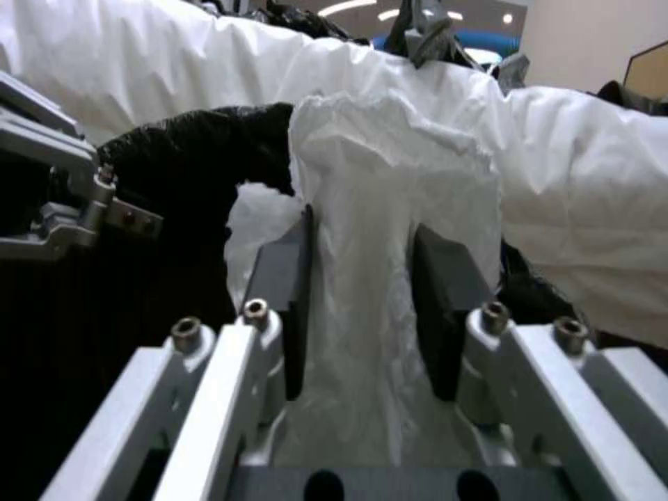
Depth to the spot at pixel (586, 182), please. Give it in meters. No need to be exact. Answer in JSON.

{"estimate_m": 0.40}

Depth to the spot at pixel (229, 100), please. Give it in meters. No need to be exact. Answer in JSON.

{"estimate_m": 0.47}

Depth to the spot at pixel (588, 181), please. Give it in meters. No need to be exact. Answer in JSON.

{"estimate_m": 0.40}

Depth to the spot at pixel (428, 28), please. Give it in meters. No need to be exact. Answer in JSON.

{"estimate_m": 0.42}

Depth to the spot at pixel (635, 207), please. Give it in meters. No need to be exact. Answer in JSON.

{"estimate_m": 0.39}

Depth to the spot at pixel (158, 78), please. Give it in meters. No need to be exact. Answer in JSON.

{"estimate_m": 0.47}

